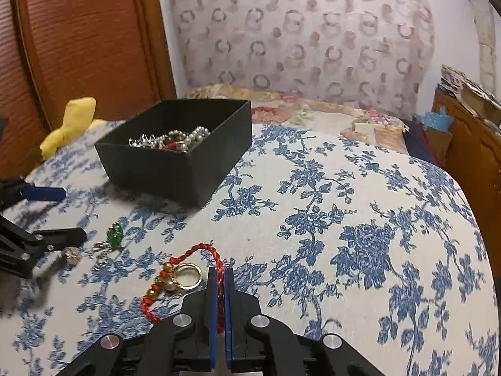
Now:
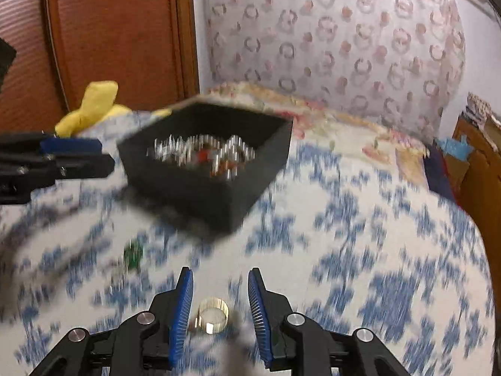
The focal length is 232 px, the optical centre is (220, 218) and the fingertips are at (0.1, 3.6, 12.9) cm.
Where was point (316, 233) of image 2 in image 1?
[281, 197]
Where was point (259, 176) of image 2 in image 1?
[223, 155]
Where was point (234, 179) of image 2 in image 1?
[193, 151]
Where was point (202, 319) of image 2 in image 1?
[177, 283]
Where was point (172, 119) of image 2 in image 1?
[142, 116]
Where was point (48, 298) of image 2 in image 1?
[42, 288]
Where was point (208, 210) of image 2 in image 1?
[179, 191]
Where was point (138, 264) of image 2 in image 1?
[120, 244]
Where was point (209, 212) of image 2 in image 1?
[180, 193]
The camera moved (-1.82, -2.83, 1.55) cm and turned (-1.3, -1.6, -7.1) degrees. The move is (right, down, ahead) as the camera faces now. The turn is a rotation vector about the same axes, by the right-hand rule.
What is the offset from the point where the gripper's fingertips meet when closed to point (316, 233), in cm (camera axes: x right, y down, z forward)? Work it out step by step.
Match in image 1: (281, 197)
Lens distortion: small
With the camera's turn undone = (281, 197) rotated by (1.3, 1.6, 7.1) degrees = (291, 200)
Disparity in y = 200 − 233 = -33 px
Pixels from centre = 200 − 218 = -18 px
Depth = (focal length × move down − pixels from centre × move ahead) ÷ disparity = (232 × (-2.83) − (-18) × 1.55) ÷ (-33) = (-656.56 − (-27.9)) ÷ (-33) = -628.66 ÷ (-33) = 19.1 cm
Right of the camera ≈ 8.4 cm
Down from the camera ≈ 1.3 cm
Offset = (right, down, depth) − fingertips = (8.4, 1.3, 19.1) − (0.1, 3.6, 12.9) = (8.3, -2.3, 6.2) cm
Is that point where the fingertips would close? no
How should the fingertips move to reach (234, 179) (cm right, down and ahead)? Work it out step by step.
Match in image 1: (193, 151)
Lens distortion: too large to triangulate
Depth by eye ≈ 14.8 cm
Right of the camera = (x − centre x) × depth ÷ focal length = (234 − 220) × 14.8 ÷ 232 = 0.9 cm
Down from the camera = (y − centre y) × depth ÷ focal length = (179 − 218) × 14.8 ÷ 232 = -2.5 cm
Offset = (right, down, depth) − fingertips = (0.9, -2.5, 14.8) − (0.1, 3.6, 12.9) = (0.8, -6.1, 1.9) cm
Is that point where the fingertips would close? no
